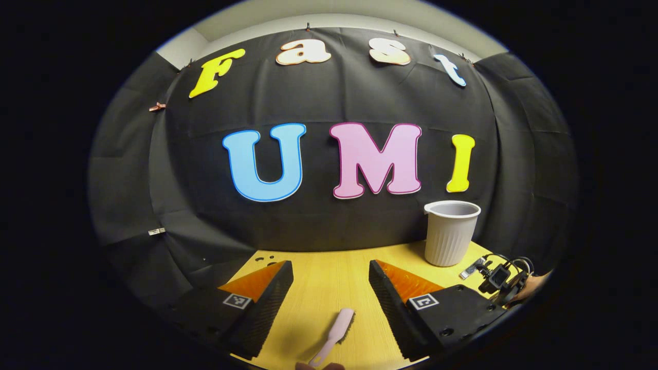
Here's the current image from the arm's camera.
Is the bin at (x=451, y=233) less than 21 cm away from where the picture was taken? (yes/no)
No
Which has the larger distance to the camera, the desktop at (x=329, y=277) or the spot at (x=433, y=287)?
desktop at (x=329, y=277)
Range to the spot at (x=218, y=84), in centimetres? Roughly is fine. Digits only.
44
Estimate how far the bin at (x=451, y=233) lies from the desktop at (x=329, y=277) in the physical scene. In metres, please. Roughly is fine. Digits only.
0.45
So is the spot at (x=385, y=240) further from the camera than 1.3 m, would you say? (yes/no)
No
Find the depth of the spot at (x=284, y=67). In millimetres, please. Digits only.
436
